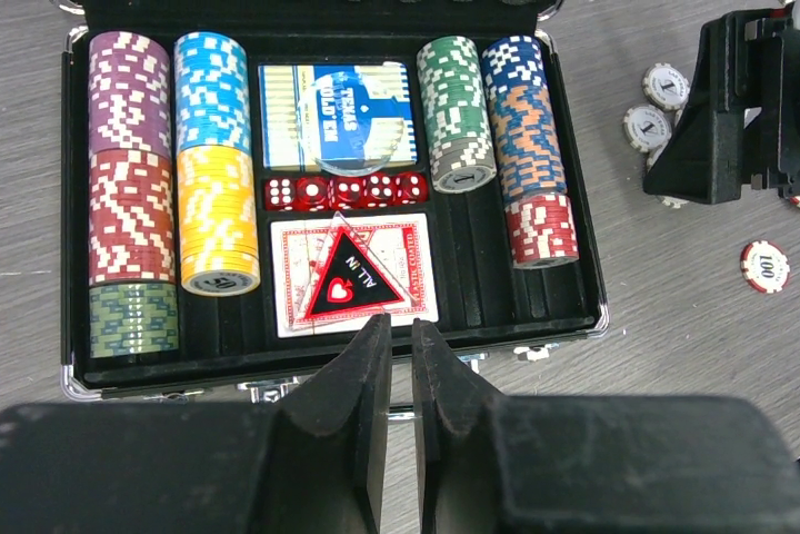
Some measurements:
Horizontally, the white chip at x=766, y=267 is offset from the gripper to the right.
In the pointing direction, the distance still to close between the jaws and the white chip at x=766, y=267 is 14.6 centimeters.
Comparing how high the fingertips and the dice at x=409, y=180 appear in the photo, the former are lower.
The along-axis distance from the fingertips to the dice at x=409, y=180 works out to 14.5 centimeters.
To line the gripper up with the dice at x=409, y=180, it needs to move 0.5 centimeters right.
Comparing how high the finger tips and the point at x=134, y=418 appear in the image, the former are higher.
